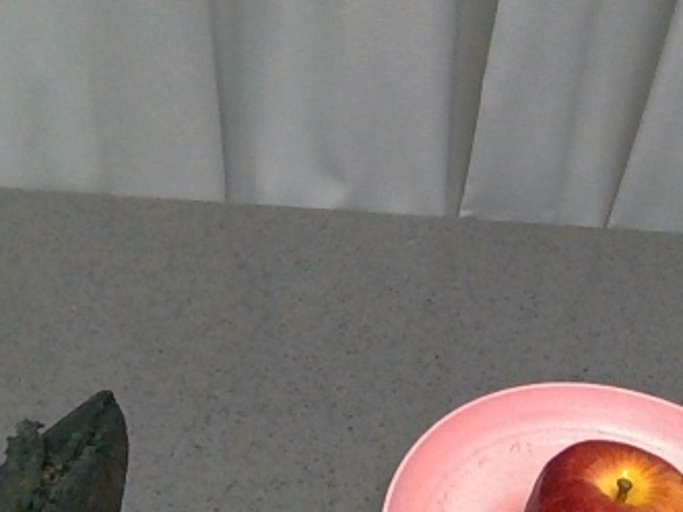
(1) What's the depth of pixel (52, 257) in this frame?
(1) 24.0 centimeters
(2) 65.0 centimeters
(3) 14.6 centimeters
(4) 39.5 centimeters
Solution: (2)
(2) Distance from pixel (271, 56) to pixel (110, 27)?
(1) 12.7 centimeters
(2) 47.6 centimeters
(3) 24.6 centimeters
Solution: (1)
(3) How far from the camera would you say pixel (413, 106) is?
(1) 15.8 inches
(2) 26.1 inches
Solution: (2)
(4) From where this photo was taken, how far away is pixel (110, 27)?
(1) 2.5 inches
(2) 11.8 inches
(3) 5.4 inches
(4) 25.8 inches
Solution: (4)
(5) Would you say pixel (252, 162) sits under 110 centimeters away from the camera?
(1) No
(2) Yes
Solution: (2)
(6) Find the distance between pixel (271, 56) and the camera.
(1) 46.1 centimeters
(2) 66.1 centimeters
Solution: (2)
